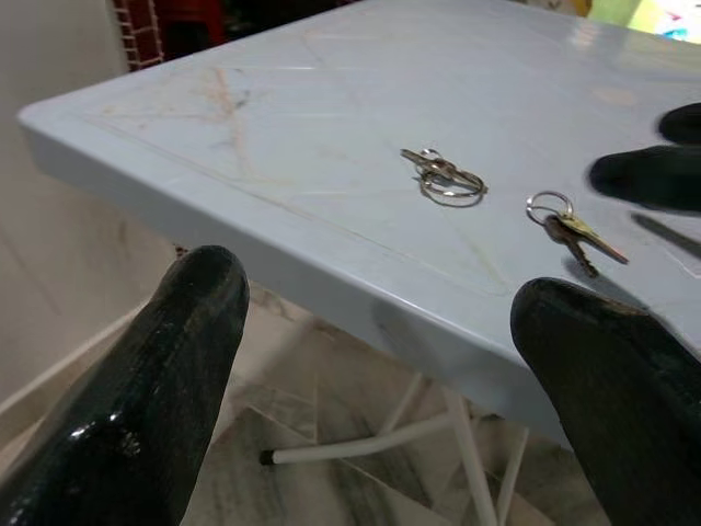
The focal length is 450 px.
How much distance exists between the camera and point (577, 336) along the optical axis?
7.9 cm

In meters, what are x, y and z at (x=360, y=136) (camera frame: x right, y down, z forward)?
(0.009, -0.093, 0.330)

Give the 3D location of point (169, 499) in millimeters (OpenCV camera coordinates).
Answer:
(-27, 36, 65)

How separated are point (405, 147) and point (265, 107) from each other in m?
0.12

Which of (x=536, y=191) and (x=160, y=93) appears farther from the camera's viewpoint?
(x=160, y=93)

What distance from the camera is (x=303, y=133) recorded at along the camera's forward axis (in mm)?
328

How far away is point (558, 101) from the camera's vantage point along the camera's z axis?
0.42 m

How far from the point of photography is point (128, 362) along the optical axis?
0.197 feet

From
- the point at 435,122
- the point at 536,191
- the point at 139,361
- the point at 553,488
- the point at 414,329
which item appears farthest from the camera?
the point at 553,488

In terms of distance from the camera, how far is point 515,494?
32.90 inches

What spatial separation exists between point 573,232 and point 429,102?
193mm

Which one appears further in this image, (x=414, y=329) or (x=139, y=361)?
(x=414, y=329)

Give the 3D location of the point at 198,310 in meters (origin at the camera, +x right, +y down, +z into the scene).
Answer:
(-0.025, 0.008, 0.073)

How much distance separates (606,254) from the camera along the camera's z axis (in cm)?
25.1

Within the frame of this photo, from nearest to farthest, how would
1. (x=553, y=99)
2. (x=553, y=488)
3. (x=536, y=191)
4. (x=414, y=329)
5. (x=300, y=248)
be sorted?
(x=414, y=329), (x=300, y=248), (x=536, y=191), (x=553, y=99), (x=553, y=488)

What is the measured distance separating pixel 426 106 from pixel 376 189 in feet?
0.48

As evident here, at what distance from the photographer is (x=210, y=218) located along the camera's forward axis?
250mm

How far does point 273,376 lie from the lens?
0.95 meters

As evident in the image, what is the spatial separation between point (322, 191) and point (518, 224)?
12.1cm

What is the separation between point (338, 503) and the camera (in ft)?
2.68

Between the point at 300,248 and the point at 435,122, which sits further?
the point at 435,122

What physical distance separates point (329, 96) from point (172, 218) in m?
0.19

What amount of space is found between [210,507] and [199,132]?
29.21 inches
